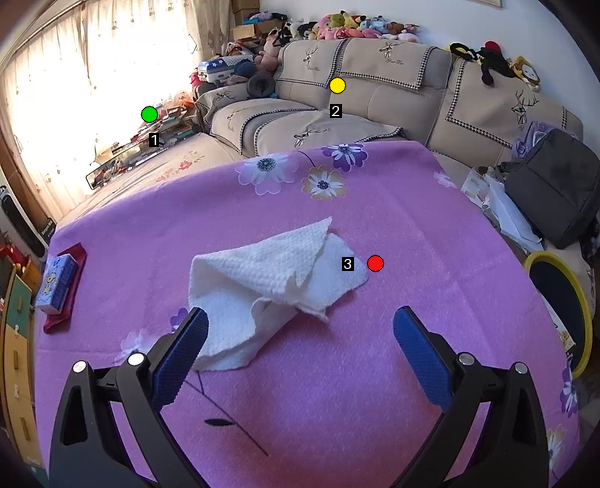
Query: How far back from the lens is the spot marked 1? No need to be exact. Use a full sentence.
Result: From the lens, the spot marked 1 is about 1.8 metres away.
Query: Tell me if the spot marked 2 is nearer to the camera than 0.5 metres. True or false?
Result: False.
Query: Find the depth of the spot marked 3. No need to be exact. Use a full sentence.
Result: The spot marked 3 is at a depth of 0.2 metres.
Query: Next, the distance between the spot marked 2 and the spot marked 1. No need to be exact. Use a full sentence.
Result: The distance separating the spot marked 2 and the spot marked 1 is roughly 2.0 metres.
